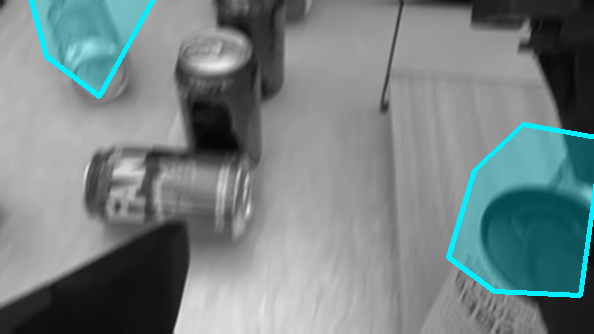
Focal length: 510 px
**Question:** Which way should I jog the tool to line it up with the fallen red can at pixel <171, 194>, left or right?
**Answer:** It's left for the fallen red can at pixel <171, 194>.

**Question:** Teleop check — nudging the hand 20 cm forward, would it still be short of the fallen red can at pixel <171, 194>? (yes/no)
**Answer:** yes

